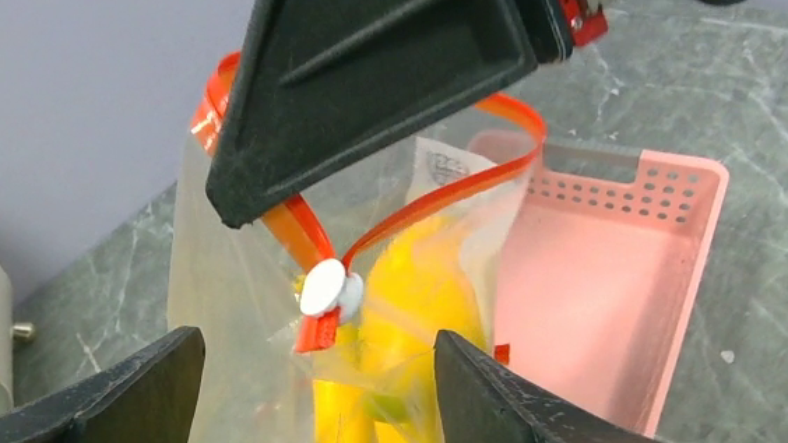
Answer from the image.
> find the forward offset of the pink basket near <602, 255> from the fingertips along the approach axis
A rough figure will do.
Approx. 0.26 meters.
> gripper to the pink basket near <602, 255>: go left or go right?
Going by the photo, right.
